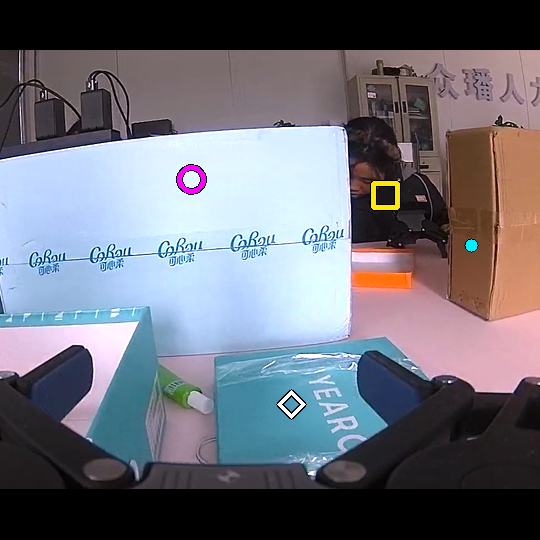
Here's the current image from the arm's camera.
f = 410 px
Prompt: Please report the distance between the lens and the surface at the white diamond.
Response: about 12.5 inches

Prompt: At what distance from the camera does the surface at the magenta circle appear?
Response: about 17.2 inches

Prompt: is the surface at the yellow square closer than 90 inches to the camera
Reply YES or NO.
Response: YES

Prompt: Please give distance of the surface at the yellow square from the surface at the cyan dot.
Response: about 19.2 inches

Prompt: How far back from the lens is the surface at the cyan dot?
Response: about 21.5 inches

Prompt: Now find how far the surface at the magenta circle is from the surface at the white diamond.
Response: about 10.2 inches

